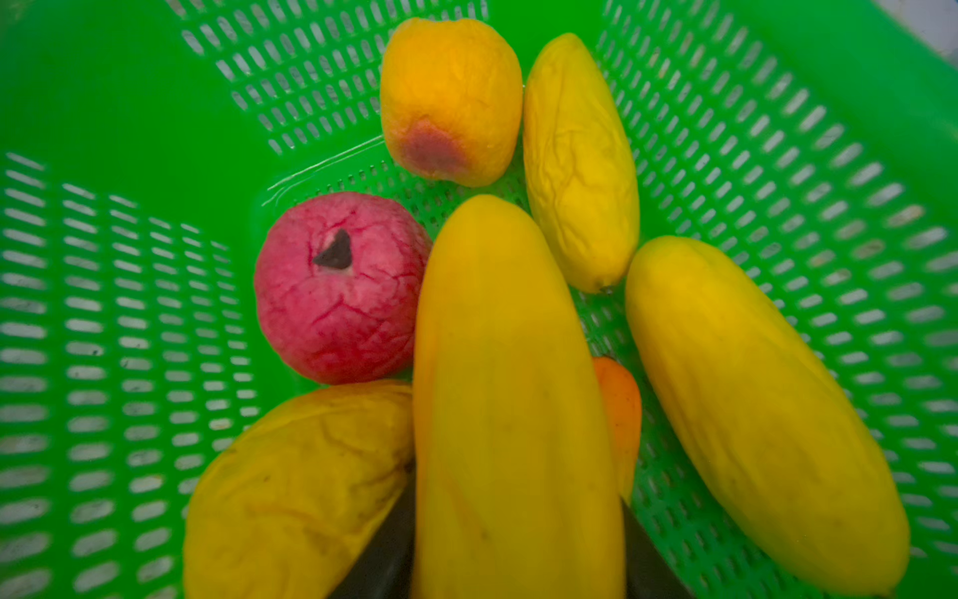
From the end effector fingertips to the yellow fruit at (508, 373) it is 1.6 inches.
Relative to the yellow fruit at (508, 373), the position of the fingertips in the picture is lower.
